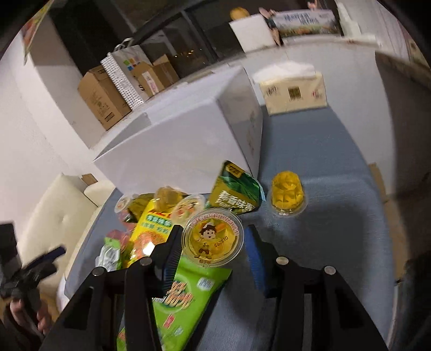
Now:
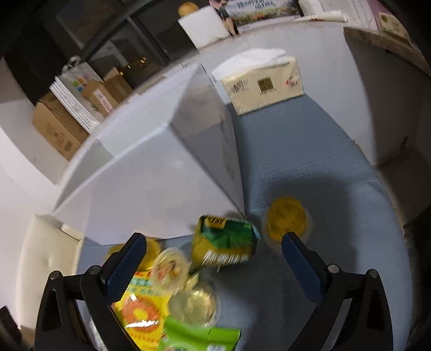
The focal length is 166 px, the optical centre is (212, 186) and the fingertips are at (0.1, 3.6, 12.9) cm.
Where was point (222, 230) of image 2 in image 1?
[237, 179]
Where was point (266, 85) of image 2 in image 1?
[295, 93]
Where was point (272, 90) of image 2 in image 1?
[300, 98]
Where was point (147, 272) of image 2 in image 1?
[168, 213]
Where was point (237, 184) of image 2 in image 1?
[255, 160]
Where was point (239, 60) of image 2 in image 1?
[275, 69]
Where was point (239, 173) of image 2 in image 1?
[259, 155]
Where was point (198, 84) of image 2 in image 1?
[239, 82]
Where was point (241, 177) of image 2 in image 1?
[260, 159]
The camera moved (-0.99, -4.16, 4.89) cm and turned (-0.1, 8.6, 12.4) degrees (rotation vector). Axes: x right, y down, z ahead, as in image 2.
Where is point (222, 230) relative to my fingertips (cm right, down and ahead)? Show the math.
Same point in image 1: (237, 179)
Lens distortion: small
Corrected for the turn = (237, 179) rotated by (0.1, -8.6, -12.4) degrees = (210, 176)
Parallax in y = 176 - 230 = -54 px
Pixels from centre = 176 - 186 = -10 px
Depth = (focal length * move down - pixels from centre * move ahead) / parallax = (166 * (-4.16) - (-10) * 4.89) / (-54) = (-690.56 - (-48.9)) / (-54) = -641.66 / (-54) = 11.9 cm
Right of the camera = (x - centre x) * depth / focal length = (222 - 212) * 11.9 / 166 = 0.7 cm
Down from the camera = (y - centre y) * depth / focal length = (230 - 186) * 11.9 / 166 = 3.2 cm
Offset = (right, down, depth) - fingertips = (0.7, 3.2, 11.9) - (0.1, 3.6, 12.9) = (0.6, -0.4, -1.0) cm
Between the fingers? yes
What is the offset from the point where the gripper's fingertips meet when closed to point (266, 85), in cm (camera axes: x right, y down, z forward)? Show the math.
Same point in image 1: (295, 93)
Lens distortion: too large to triangulate
Estimated depth ≈ 22.5 cm
Right of the camera ≈ 8.9 cm
Down from the camera ≈ -16.6 cm
Offset = (right, down, depth) - fingertips = (8.9, -16.6, 22.5) - (0.1, 3.6, 12.9) = (8.8, -20.2, 9.6) cm
Between the fingers? no
